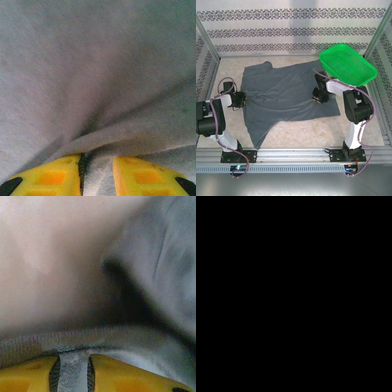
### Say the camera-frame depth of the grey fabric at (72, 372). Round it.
About 4 in from the camera.

